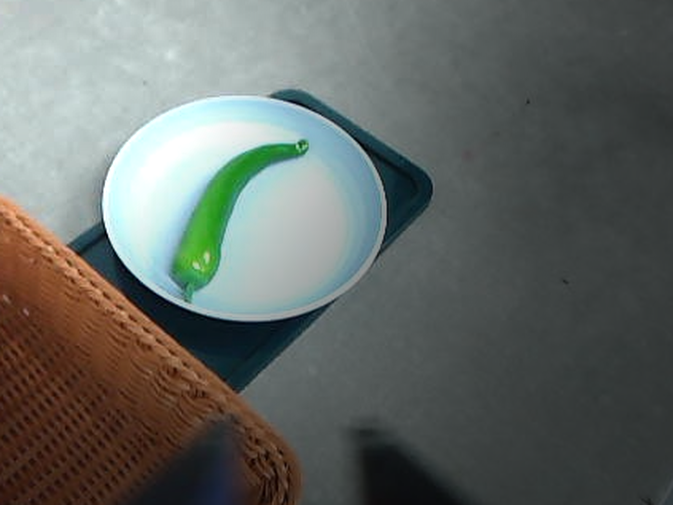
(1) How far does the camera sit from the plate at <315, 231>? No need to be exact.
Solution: about 54cm
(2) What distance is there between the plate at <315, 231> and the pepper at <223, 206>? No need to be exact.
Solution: about 7cm
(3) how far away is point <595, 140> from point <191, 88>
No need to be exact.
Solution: about 34cm
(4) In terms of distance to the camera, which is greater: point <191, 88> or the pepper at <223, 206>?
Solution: point <191, 88>
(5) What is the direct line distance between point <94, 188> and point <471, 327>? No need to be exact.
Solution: about 30cm
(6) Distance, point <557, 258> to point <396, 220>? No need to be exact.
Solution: about 12cm
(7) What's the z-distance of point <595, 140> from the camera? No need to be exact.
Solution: about 63cm
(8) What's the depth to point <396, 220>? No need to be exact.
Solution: about 55cm
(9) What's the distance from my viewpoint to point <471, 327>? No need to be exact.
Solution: about 51cm
